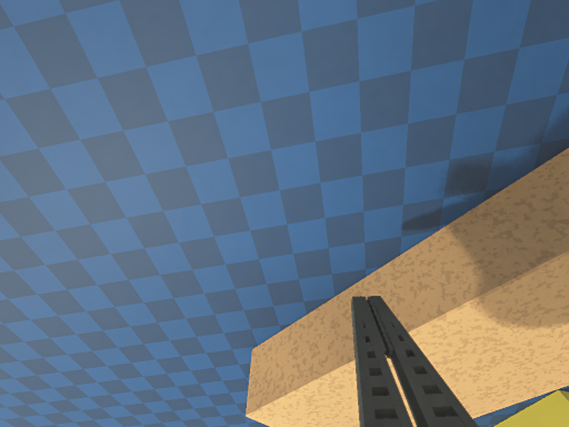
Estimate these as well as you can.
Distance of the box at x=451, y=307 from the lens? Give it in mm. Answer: 110 mm
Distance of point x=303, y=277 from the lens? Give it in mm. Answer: 157 mm
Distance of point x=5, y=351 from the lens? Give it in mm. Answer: 190 mm
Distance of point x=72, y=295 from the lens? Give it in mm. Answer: 161 mm
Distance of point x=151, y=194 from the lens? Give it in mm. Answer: 127 mm
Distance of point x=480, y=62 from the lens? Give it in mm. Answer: 101 mm
